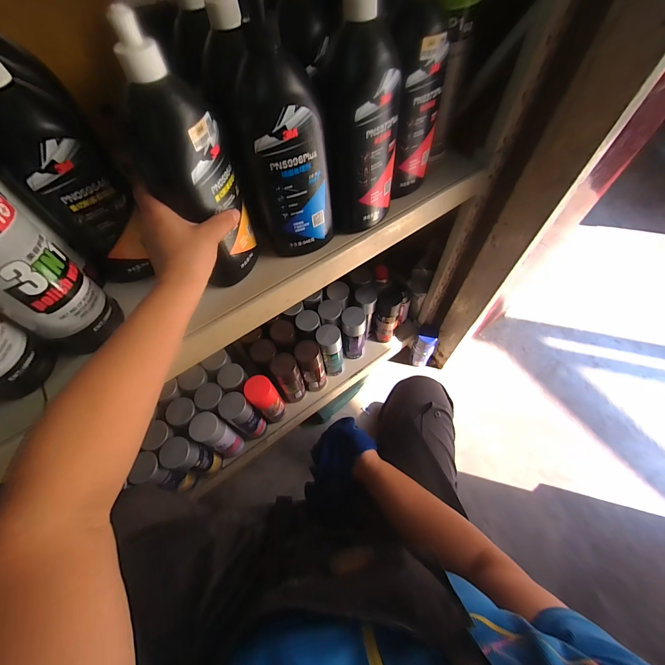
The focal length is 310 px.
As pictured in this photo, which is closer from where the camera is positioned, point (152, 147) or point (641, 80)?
point (152, 147)

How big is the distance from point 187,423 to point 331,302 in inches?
17.51

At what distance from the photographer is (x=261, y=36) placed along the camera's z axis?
0.259 metres

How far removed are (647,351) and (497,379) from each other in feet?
2.001

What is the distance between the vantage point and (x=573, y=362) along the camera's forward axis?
1.050 metres

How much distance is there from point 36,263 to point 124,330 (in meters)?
0.116

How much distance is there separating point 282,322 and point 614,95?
67.0 cm

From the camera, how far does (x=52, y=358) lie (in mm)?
354

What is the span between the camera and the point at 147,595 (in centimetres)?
41.8

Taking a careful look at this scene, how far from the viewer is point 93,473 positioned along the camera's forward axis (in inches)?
8.62

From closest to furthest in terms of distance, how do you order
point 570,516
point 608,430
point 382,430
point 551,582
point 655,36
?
point 655,36
point 382,430
point 551,582
point 570,516
point 608,430

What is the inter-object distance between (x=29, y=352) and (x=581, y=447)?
1249 millimetres

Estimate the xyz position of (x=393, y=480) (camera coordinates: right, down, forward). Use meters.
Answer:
(0.098, 0.236, 0.487)

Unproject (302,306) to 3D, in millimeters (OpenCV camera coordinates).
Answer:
(-79, -68, 816)

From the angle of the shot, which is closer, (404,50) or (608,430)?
(404,50)

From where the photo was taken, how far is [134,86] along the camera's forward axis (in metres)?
0.246

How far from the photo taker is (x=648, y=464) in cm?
95.5

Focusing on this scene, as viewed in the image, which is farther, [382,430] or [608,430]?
[608,430]

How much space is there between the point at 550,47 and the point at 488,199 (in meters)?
0.220

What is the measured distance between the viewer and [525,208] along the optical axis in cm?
51.5

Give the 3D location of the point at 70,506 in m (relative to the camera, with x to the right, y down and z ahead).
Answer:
(-0.173, 0.115, 0.202)

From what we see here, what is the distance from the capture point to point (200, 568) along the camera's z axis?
0.462 metres

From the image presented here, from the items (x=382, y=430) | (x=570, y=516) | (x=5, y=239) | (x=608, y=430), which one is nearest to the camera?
(x=5, y=239)
